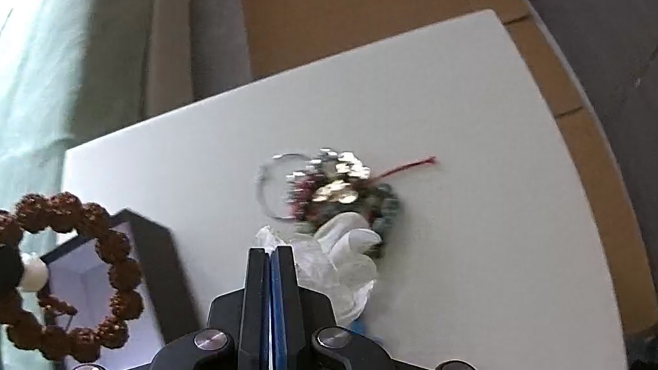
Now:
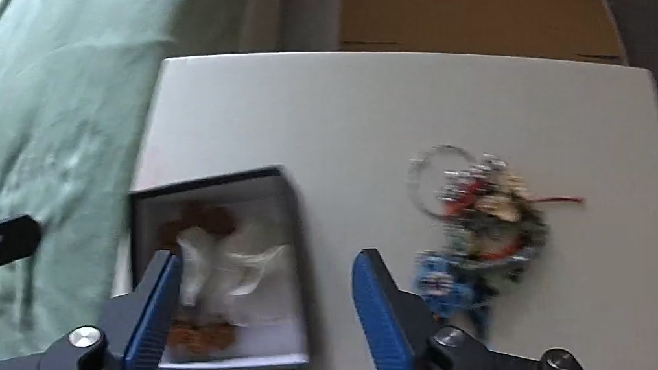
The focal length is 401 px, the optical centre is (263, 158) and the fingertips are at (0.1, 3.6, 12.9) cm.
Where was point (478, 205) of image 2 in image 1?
[315, 197]
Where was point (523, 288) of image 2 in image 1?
[389, 262]
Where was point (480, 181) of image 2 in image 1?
[311, 175]
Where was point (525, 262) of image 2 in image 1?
[377, 237]
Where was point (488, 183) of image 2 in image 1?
[319, 175]
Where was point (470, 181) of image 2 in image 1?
[304, 178]
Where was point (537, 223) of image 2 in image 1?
[383, 196]
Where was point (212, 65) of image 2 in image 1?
[99, 146]
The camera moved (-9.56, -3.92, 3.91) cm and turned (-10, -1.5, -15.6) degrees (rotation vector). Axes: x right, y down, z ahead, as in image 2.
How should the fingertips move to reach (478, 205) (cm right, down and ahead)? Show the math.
In image 1: (315, 197)
Lens distortion: too large to triangulate
Estimated depth ~ 22.6 cm
Right of the camera ~ 13.5 cm
Down from the camera ~ 3.0 cm
Offset = (right, down, depth) - fingertips = (13.5, 3.0, 22.6) - (0.1, 3.6, 12.9) = (13.4, -0.6, 9.7) cm
Would the fingertips close on that exact spot? no
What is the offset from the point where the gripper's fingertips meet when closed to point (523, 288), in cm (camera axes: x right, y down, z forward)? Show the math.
In image 1: (389, 262)
Lens distortion: too large to triangulate
Estimated depth ~ 20.8 cm
Right of the camera ~ 16.7 cm
Down from the camera ~ 8.3 cm
Offset = (right, down, depth) - fingertips = (16.7, 8.3, 20.8) - (0.1, 3.6, 12.9) = (16.6, 4.7, 7.9) cm
Would the fingertips close on that exact spot? no
